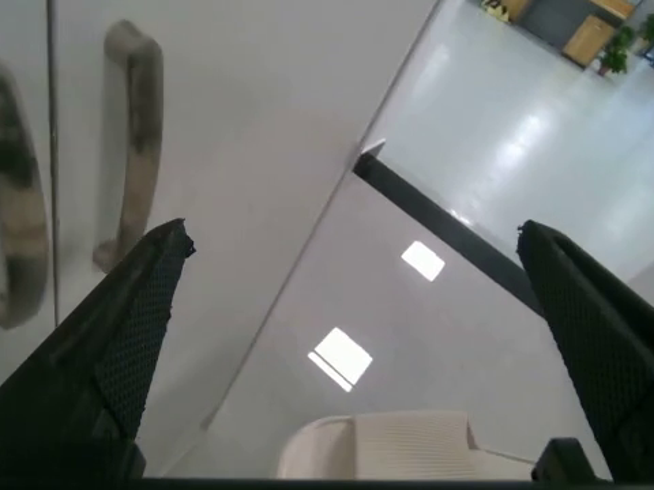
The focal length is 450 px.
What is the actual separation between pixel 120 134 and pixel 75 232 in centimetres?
4.8

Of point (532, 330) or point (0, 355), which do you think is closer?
point (0, 355)

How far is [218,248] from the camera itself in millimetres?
346

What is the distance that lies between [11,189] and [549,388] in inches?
59.91

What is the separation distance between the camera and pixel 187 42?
197 mm

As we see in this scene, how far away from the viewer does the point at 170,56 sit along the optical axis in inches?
7.61

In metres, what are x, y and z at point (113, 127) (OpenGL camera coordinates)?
(-0.090, 0.050, -0.186)

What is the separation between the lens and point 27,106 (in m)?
0.147

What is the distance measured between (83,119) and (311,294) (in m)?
1.082

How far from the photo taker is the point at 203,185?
10.72 inches

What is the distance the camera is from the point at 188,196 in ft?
0.868

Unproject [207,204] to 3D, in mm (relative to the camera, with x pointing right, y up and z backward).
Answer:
(-79, 27, -293)

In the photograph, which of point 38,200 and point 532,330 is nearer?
point 38,200

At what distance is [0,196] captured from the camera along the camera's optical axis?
14.2cm

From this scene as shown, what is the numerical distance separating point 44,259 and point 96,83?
0.230 ft

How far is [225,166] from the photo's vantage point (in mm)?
282
